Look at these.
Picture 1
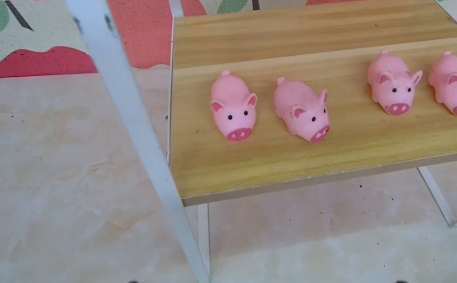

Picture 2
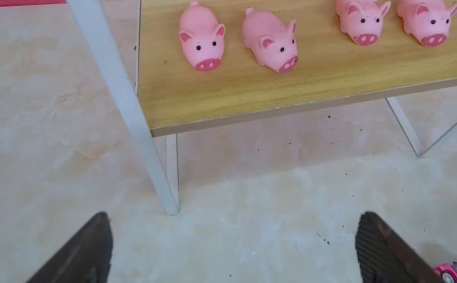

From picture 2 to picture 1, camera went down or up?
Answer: up
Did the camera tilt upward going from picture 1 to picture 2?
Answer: no
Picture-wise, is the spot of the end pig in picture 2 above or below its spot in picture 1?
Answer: above
